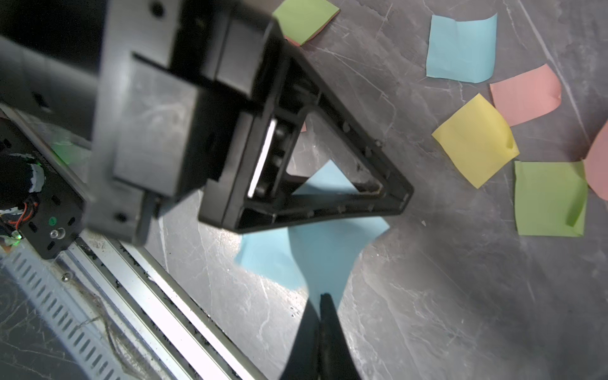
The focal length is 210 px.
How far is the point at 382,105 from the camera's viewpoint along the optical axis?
0.257m

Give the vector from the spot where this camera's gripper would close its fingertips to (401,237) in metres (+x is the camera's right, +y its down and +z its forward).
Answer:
(0.099, 0.003, 0.142)

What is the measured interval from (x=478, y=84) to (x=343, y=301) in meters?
0.280

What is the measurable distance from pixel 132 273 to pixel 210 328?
0.388 ft

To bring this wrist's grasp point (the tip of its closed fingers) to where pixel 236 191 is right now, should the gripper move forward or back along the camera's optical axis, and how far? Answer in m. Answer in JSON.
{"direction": "back", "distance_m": 0.017}

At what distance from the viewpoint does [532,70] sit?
0.802 ft

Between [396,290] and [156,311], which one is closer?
[396,290]

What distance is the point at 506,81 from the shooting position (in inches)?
9.62

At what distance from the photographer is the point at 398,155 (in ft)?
0.814

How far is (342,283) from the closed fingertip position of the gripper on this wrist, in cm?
1.7

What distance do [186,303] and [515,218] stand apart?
380 millimetres

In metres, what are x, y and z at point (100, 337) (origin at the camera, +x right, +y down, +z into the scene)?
(-0.253, 0.169, 0.255)

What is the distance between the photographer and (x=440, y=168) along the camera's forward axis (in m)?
0.242

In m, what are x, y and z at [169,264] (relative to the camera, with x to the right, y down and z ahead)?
(-0.173, 0.089, 0.260)

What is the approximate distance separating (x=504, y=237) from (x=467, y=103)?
0.475 ft

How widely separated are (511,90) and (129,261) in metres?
0.495

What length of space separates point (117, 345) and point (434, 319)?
0.363m

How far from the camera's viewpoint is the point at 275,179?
0.087 meters

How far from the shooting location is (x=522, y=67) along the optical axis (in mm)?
246

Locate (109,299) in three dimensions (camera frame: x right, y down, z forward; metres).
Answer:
(-0.251, 0.131, 0.264)

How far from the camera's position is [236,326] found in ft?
0.797

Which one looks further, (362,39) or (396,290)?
(362,39)

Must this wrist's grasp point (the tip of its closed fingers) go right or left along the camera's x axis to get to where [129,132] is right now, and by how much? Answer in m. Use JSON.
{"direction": "left", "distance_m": 0.041}

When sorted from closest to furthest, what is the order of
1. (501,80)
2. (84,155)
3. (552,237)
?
(552,237) < (501,80) < (84,155)

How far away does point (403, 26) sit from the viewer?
0.267 meters

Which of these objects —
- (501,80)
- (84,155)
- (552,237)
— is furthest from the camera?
(84,155)
